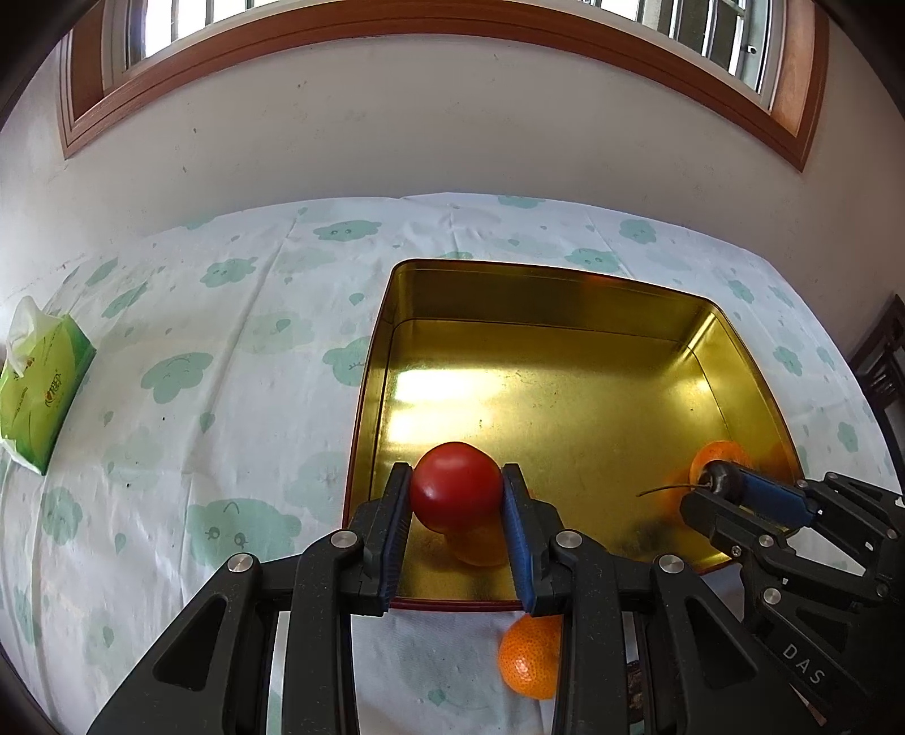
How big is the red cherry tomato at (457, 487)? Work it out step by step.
Actual size ≈ 2.9 cm
Edge pixels: (410, 487), (501, 487)
Size in the image = 501 - 410 = 91 px
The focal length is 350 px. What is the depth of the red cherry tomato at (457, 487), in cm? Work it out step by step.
Depth = focal length × actual size / size in the image = 350 × 2.9 / 91 = 11.2 cm
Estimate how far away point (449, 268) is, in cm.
20.0
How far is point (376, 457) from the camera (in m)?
0.169
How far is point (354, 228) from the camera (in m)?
0.315
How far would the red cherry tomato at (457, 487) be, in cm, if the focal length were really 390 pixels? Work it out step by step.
Depth = focal length × actual size / size in the image = 390 × 2.9 / 91 = 12.4 cm
